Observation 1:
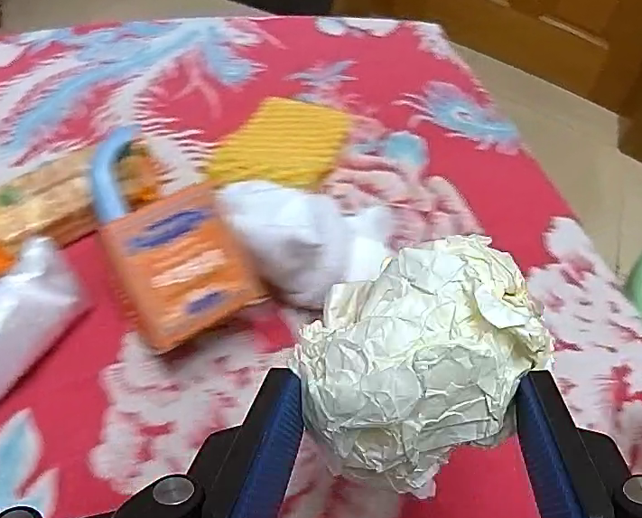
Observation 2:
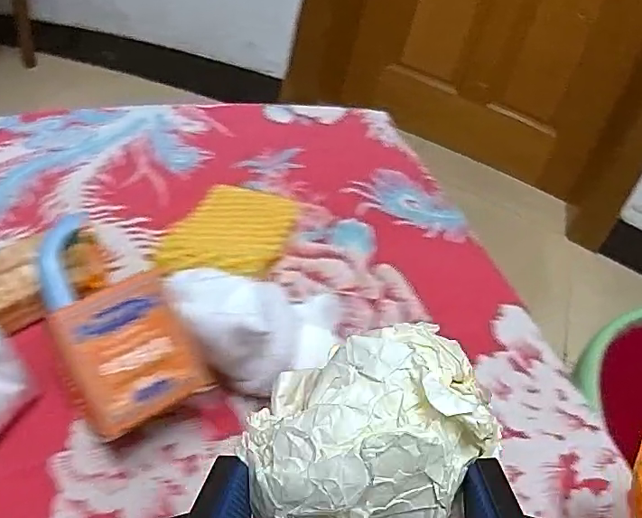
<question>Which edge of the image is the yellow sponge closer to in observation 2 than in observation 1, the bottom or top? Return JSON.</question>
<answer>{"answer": "bottom"}</answer>
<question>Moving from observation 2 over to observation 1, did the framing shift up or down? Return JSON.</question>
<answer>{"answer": "down"}</answer>
